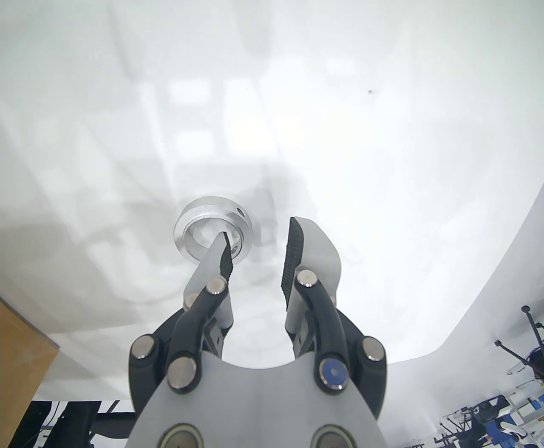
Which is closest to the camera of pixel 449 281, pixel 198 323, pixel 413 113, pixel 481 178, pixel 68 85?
pixel 198 323

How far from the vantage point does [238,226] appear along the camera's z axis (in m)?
0.133

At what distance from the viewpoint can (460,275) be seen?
199 mm

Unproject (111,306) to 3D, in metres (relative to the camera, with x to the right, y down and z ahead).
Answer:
(-0.139, 0.076, 0.177)

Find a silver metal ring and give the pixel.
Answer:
(212, 204)

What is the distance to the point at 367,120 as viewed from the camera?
4.50 inches

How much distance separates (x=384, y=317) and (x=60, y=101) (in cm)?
31.4

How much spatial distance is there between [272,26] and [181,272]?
16.5 cm

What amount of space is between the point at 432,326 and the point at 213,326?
0.296 m

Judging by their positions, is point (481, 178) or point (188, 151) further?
point (481, 178)

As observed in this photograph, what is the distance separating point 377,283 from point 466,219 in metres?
0.090

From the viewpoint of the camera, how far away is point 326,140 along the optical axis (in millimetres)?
119

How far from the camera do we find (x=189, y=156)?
4.57 inches

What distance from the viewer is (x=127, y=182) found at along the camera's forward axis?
12.0cm

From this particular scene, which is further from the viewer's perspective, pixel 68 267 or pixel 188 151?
pixel 68 267

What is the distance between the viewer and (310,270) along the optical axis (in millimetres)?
88

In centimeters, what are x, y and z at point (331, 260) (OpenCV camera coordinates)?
(2.7, 1.8, 9.1)

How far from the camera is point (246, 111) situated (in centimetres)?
10.7
